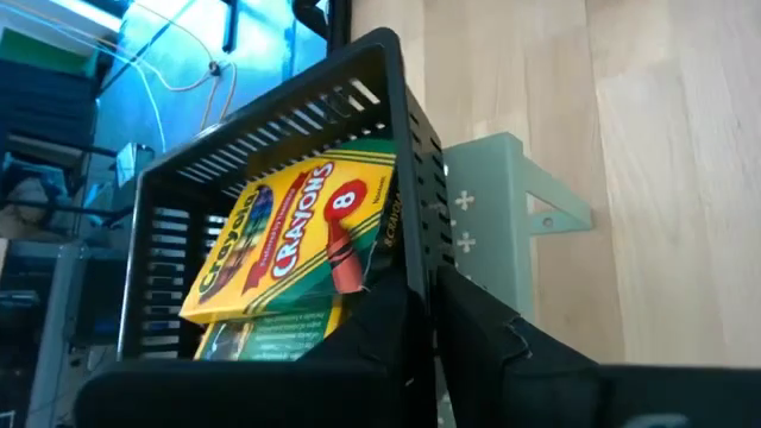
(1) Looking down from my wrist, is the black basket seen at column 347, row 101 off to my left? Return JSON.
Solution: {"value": true}
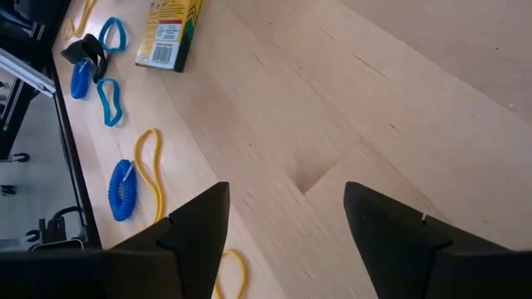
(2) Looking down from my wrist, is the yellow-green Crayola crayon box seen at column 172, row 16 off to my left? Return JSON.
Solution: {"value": true}
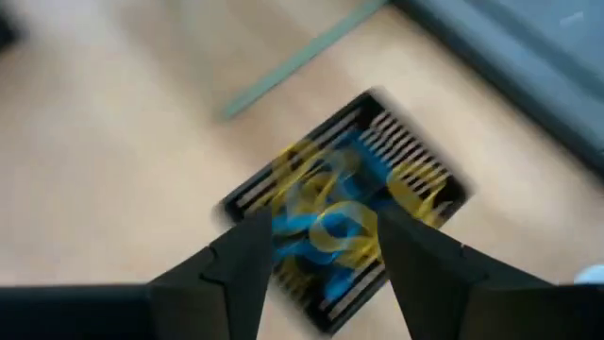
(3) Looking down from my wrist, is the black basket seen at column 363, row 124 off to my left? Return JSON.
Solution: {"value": false}
